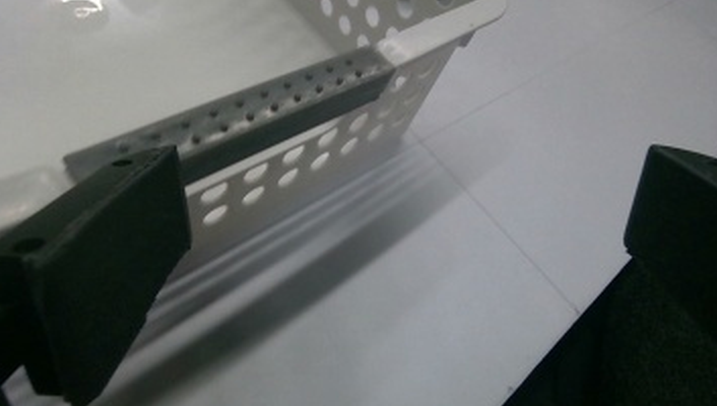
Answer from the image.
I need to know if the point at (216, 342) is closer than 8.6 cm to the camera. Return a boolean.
false
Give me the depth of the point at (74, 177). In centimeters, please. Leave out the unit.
6.8
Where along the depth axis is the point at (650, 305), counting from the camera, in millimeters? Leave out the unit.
191
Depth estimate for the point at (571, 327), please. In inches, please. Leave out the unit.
7.2
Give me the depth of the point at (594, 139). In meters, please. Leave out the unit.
0.248
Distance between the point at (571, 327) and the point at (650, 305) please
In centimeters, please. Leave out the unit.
4.2
